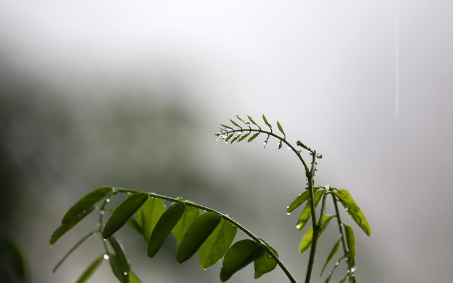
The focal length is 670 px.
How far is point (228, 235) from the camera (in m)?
0.368
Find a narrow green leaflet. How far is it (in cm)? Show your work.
Position in the image: (164, 227)
Endpoints: (148, 256), (181, 201)
Apparent span = sqrt((181 - 148)^2 + (256 - 201)^2) = 64 px
True span: about 3.3 cm
Depth = focal length * true span / apparent span = 670 * 3.3 / 64 = 34.5 cm
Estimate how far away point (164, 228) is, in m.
0.345
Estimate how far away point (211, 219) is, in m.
0.349
